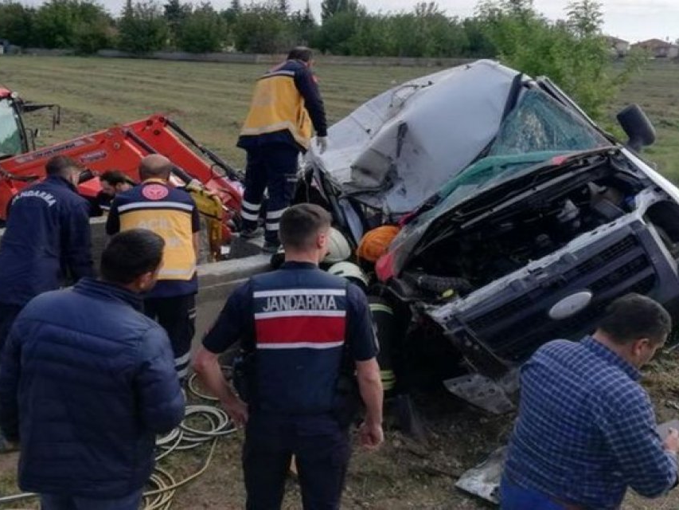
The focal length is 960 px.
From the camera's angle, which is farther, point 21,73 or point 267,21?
point 267,21

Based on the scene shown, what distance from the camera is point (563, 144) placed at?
21.1 ft

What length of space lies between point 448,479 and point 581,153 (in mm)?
2015

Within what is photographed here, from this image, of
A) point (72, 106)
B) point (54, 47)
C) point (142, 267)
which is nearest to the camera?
point (142, 267)

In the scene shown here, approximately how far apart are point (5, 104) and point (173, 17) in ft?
230

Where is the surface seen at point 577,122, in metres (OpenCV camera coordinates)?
(1.60, -0.89, 6.45)

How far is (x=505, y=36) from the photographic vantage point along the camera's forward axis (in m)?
14.7

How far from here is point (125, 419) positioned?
319 cm

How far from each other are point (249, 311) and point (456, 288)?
7.02 ft

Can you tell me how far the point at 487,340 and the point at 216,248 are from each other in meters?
3.24

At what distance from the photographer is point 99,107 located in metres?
27.3

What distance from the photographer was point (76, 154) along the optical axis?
8.49 meters

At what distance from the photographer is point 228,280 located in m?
6.23

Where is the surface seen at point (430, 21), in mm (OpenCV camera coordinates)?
(6447, -16548, 68172)

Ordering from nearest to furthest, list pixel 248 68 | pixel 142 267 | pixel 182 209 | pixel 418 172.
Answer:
pixel 142 267, pixel 182 209, pixel 418 172, pixel 248 68

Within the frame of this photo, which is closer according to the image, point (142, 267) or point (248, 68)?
point (142, 267)

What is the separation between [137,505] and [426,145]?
389cm

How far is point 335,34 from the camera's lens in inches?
2840

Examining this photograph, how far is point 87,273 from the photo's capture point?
18.6 ft

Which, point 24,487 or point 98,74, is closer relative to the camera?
point 24,487

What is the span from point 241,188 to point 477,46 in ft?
175

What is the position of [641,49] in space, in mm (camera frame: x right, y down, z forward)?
(4824, -3282, 15324)

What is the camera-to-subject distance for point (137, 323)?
125 inches
